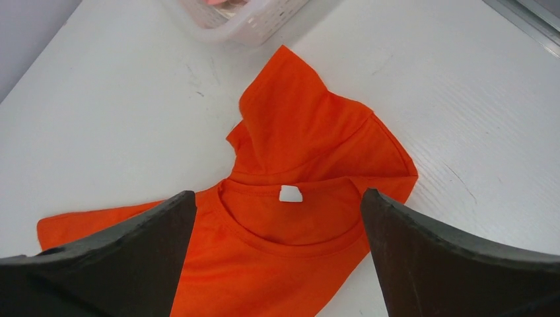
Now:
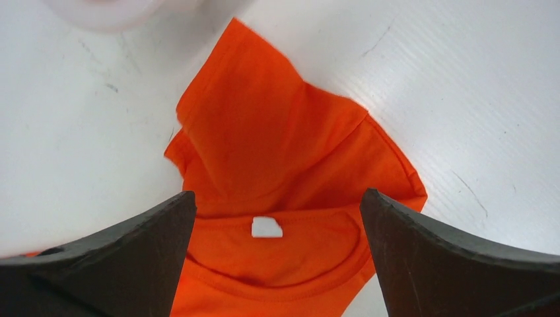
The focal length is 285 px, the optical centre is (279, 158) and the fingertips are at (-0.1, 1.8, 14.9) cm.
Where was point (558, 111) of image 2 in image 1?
[533, 118]
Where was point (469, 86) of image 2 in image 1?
[455, 97]
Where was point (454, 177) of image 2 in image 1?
[445, 168]
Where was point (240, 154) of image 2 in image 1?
[278, 137]
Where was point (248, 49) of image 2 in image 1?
[290, 66]
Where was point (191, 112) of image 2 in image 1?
[246, 108]
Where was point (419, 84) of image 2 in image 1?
[415, 95]
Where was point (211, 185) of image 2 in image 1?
[255, 160]
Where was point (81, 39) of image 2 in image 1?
[187, 64]
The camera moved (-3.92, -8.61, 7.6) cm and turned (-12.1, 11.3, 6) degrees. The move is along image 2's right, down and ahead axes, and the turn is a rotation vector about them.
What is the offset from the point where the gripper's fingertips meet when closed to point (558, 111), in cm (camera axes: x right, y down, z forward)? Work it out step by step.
Match in image 1: (533, 118)
Lens distortion: small
Without the rotation = (533, 118) rotated by (12.1, -11.3, -6) degrees = (449, 42)
Shift in x = 449 - 558 = -109 px
Pixels from centre = 449 - 279 = 170 px
Depth = (focal length * move right - pixels from centre * move ahead) / shift = (285 * (-3.92) - 170 * 7.6) / (-109) = (-1117.2 - 1292) / (-109) = -2409.2 / (-109) = 22.1 cm
Right of the camera ≈ 21.9 cm
Down from the camera ≈ -3.6 cm
From the fingertips = (right, down, depth) - fingertips = (21.9, -3.6, 22.1) - (-0.1, 1.8, 14.9) = (22.0, -5.4, 7.2) cm
Between the fingers? no
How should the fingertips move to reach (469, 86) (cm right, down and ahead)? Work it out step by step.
Match in image 1: (455, 97)
Lens distortion: small
Without the rotation = (455, 97) rotated by (12.1, -11.3, -6) degrees = (385, 24)
Shift in x = 385 - 469 = -84 px
Pixels from centre = 385 - 279 = 106 px
Depth = (focal length * move right - pixels from centre * move ahead) / shift = (285 * (-3.92) - 106 * 7.6) / (-84) = (-1117.2 - 805.6) / (-84) = -1922.8 / (-84) = 22.9 cm
Right of the camera ≈ 15.4 cm
Down from the camera ≈ -5.8 cm
From the fingertips = (right, down, depth) - fingertips = (15.4, -5.8, 22.9) - (-0.1, 1.8, 14.9) = (15.5, -7.6, 8.0) cm
Between the fingers? no
